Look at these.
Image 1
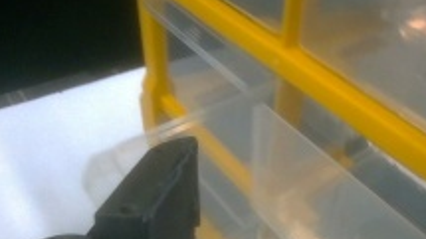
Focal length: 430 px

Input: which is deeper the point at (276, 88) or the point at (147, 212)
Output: point at (276, 88)
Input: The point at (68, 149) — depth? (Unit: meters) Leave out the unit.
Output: 0.453
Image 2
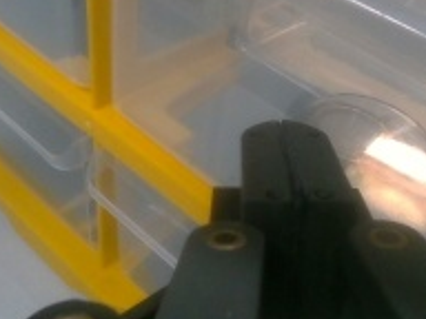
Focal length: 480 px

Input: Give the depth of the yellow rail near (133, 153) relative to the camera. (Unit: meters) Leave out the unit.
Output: 0.151
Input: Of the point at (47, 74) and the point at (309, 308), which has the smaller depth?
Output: point at (309, 308)
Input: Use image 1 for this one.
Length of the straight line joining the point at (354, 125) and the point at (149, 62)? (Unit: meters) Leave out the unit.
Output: 0.184
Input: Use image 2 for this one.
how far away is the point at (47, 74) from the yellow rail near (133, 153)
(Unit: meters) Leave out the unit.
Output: 0.047
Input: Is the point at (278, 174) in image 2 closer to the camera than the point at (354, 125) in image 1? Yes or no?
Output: Yes.
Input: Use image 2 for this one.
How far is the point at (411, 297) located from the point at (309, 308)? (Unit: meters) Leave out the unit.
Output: 0.024
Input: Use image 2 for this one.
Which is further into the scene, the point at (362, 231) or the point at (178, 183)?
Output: point at (178, 183)
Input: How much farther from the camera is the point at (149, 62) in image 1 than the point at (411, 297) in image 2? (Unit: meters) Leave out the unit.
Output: 0.251
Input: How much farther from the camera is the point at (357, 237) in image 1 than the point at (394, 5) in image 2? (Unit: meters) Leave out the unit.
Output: 0.134
